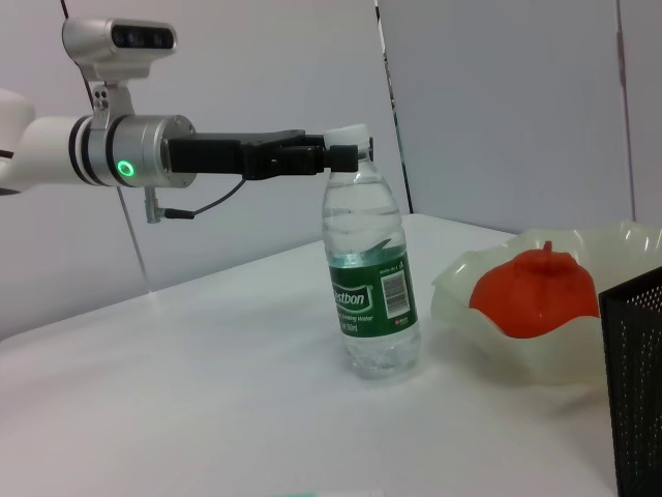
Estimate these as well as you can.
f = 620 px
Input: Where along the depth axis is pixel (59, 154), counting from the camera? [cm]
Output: 47.1
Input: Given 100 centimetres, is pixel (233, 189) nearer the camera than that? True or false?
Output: true
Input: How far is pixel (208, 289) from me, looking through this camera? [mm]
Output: 791
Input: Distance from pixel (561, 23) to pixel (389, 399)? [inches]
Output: 16.0
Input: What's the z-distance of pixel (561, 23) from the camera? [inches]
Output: 24.1
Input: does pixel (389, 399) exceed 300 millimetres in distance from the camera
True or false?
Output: true
